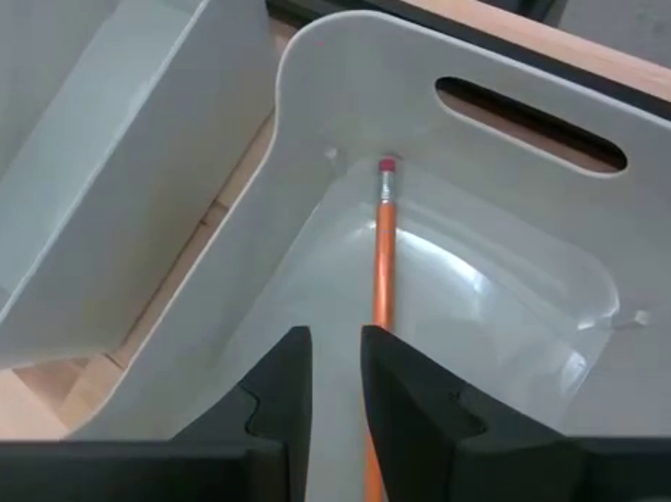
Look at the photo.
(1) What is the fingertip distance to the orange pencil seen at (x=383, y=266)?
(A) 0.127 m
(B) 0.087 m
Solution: B
